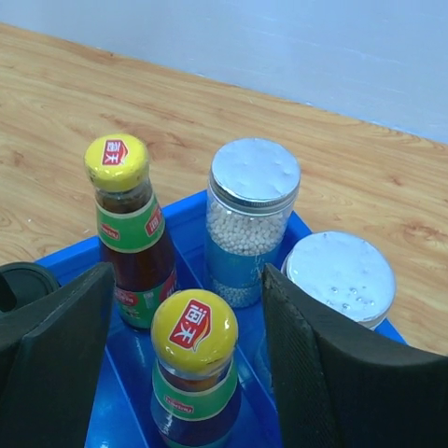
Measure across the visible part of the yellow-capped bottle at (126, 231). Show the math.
Real size ~ 4.1 cm
Edge pixels: (100, 239), (164, 221)
Size in pixels = sqrt((164 - 100)**2 + (239 - 221)**2) = 66 px
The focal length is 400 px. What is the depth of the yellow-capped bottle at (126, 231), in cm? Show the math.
Depth = focal length * real size / size in pixels = 400 * 4.1 / 66 = 24.8 cm
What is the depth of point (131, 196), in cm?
21.4
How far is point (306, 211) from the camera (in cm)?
42.9
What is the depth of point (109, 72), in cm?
57.9
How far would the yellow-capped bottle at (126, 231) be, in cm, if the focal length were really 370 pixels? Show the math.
Depth = focal length * real size / size in pixels = 370 * 4.1 / 66 = 23.0 cm
